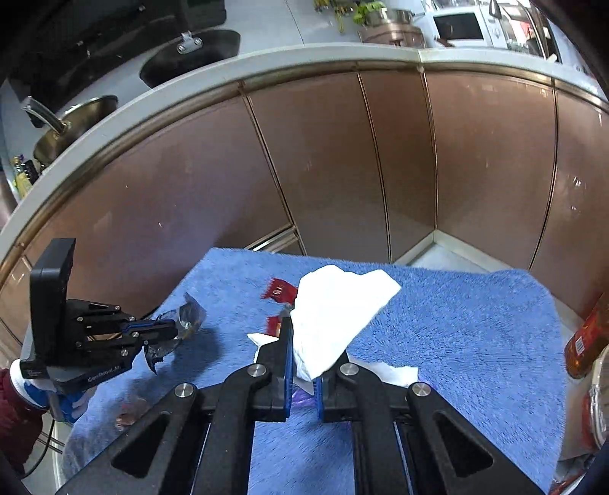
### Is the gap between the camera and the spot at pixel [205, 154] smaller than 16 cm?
nope

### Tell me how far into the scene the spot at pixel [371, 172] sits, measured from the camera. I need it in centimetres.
approx. 57.4 cm

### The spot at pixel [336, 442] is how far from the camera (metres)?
approx. 0.152 m

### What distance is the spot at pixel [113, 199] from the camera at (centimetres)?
approx. 30.8 cm

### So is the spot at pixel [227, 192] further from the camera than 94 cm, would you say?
nope

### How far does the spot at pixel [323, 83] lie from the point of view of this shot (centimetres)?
approx. 39.6 cm

